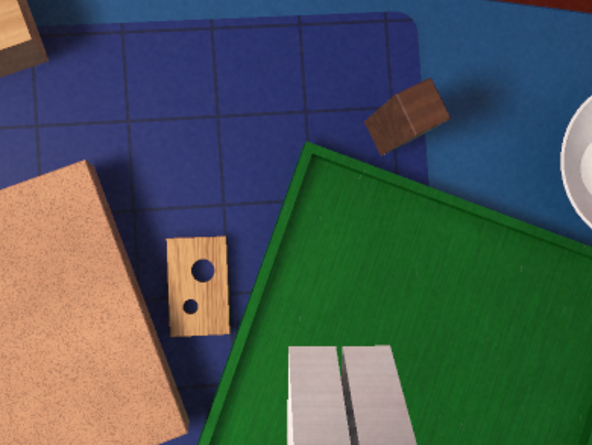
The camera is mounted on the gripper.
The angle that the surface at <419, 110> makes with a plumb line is 90°.
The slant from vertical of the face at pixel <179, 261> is 90°.
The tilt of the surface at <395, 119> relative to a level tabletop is 90°.
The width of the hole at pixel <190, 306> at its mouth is 1.0 centimetres.
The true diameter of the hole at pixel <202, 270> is 1.5 centimetres.
